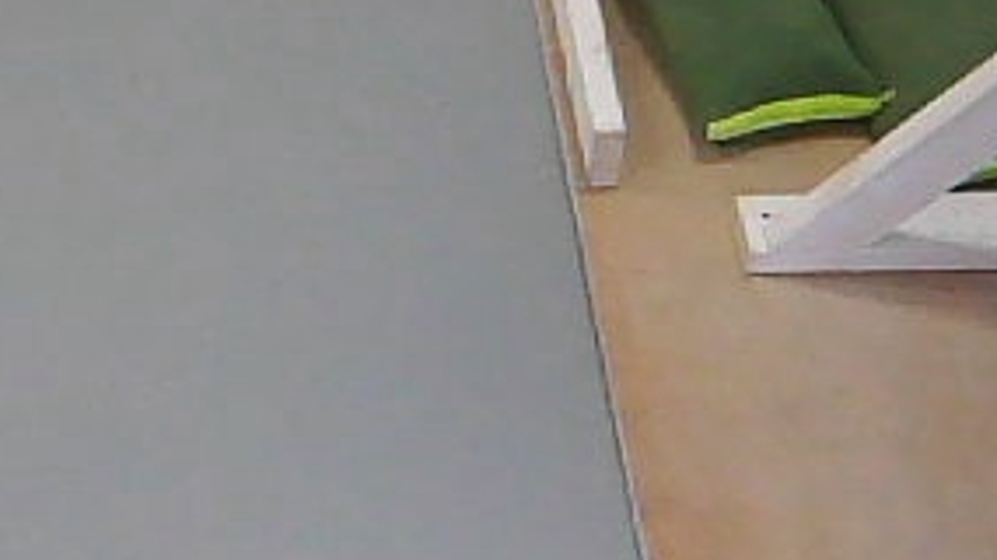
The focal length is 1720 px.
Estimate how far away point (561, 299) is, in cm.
170.4
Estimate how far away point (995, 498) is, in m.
1.54
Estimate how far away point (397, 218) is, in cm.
179.3
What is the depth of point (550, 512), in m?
1.55
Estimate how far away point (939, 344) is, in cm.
167.0
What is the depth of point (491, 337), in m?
1.68
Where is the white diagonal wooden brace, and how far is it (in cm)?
(953, 134), 158.0 cm
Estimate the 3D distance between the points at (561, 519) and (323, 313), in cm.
32.6
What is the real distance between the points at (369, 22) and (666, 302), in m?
0.54
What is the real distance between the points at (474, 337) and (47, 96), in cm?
57.7
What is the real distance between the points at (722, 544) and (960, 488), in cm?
23.8
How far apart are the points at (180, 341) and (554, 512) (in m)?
0.40
